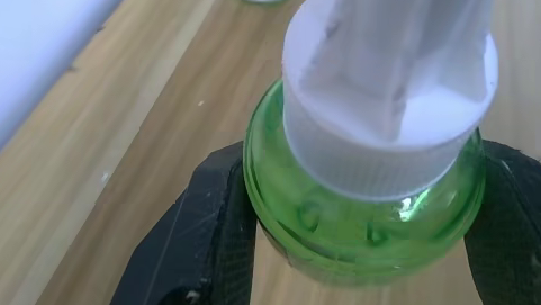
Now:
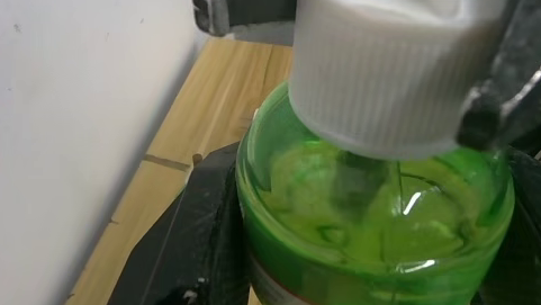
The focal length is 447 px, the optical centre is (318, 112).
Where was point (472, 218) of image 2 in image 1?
moved
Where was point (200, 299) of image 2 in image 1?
on the gripper
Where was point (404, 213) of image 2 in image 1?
moved
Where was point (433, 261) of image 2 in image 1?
moved
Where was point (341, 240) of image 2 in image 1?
moved
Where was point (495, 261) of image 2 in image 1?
on the gripper
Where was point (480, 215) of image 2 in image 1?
moved
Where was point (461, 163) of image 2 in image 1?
moved
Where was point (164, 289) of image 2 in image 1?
on the gripper
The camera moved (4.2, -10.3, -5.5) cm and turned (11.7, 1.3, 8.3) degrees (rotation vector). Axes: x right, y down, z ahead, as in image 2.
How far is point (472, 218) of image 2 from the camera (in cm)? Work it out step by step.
Same point in image 1: it moved, so can't triangulate
Depth ~ 6.2 cm
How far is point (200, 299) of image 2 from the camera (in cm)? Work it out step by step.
Same point in image 1: it moves with the camera, so can't triangulate
Depth ~ 5.6 cm
